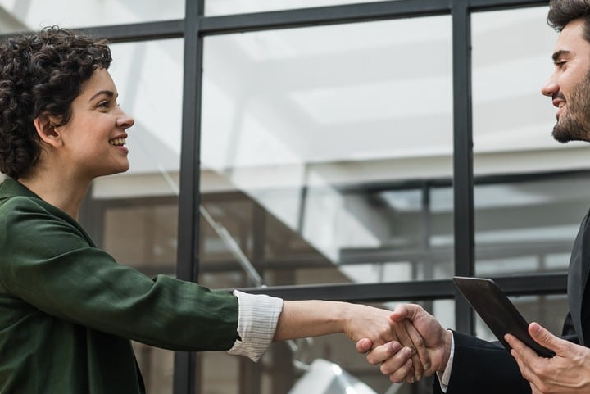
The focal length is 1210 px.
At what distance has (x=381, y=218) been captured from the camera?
14.5 ft

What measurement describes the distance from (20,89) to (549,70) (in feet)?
6.83

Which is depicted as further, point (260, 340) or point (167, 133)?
point (167, 133)

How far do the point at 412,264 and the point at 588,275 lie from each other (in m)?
1.79

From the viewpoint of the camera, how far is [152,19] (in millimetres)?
4817

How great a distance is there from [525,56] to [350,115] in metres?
0.69

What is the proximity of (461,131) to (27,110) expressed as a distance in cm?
185

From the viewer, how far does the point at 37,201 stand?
283 cm

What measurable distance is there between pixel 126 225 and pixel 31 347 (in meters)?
2.05

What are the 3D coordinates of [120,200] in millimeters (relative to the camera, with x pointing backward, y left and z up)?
(-4745, 673, -13)

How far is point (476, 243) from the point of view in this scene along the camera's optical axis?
4.31m

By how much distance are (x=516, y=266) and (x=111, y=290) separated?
1995mm

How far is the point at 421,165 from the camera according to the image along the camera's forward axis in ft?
14.5

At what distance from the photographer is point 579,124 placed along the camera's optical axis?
114 inches

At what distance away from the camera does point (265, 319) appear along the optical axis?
108 inches

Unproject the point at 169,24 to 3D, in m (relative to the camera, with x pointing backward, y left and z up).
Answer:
(-4.75, 0.49, 0.67)

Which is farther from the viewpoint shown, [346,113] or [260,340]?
[346,113]

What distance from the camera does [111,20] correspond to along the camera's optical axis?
488 cm

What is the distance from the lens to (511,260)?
14.0ft

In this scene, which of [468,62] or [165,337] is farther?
[468,62]

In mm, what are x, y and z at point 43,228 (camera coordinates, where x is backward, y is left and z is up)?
(-2730, 558, -69)
